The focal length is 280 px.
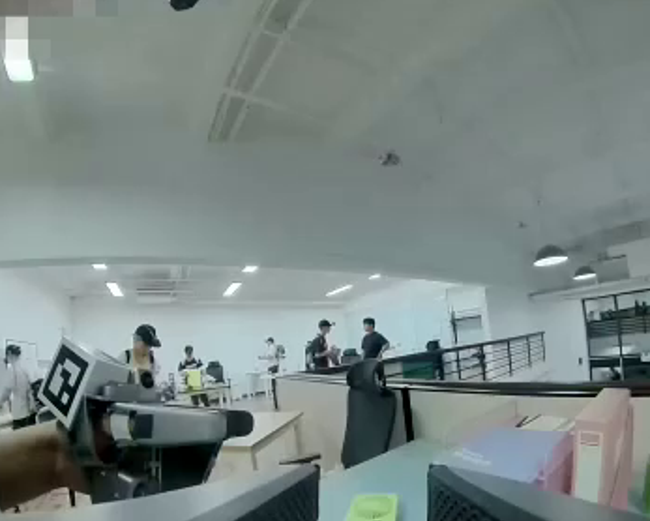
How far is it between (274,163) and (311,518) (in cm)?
327.4

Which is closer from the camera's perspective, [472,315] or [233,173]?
[233,173]

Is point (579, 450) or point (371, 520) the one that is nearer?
point (579, 450)

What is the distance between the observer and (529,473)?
0.297 metres

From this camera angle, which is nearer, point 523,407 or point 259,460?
point 523,407

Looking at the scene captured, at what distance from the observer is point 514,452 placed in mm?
383

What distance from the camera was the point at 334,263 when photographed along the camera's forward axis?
325.3 cm

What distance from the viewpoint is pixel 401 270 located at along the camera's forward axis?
362.2cm

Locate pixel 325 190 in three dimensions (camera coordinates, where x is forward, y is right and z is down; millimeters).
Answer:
(3290, -8, -798)

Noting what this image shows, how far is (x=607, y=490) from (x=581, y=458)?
0.337 feet

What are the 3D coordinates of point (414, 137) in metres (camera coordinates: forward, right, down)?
(3.080, 0.960, -1.414)

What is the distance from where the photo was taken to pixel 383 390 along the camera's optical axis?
1202 millimetres

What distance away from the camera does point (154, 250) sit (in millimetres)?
2416

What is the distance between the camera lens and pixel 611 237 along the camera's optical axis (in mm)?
4102

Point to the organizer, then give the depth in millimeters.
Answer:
(604, 445), 241 millimeters

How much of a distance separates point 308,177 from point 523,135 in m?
2.564

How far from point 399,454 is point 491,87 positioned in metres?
3.233

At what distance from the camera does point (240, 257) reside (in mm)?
2780
